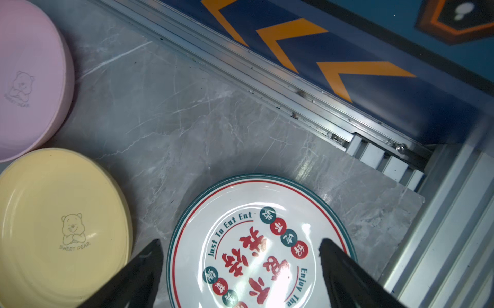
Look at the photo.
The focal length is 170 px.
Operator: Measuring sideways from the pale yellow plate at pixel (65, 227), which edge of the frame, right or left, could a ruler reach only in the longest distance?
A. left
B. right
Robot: B
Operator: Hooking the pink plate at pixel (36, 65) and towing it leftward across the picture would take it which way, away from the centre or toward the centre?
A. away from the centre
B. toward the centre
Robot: A
